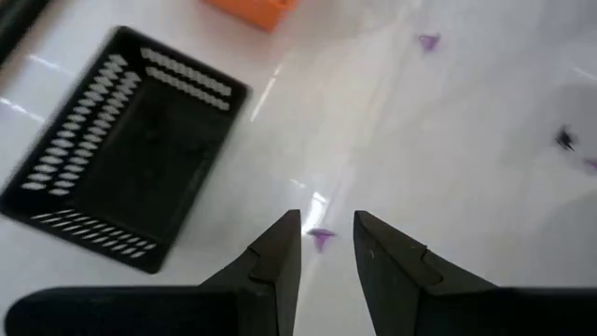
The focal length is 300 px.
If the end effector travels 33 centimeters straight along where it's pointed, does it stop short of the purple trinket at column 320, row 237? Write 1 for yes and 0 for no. 0
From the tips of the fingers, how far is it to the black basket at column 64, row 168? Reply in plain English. Distance is 22.5 centimeters.
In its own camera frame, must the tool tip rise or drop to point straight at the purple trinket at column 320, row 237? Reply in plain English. In the picture, down.
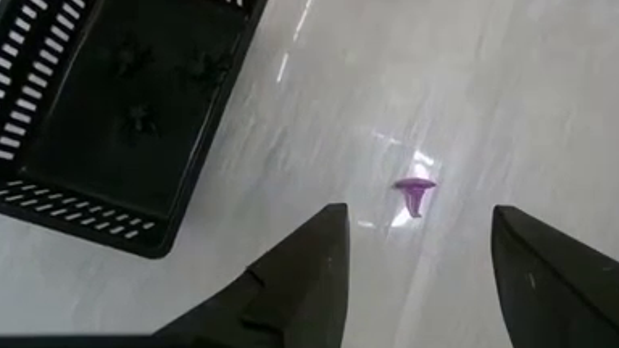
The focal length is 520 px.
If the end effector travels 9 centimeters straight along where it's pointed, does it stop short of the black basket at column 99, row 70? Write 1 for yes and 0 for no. 1
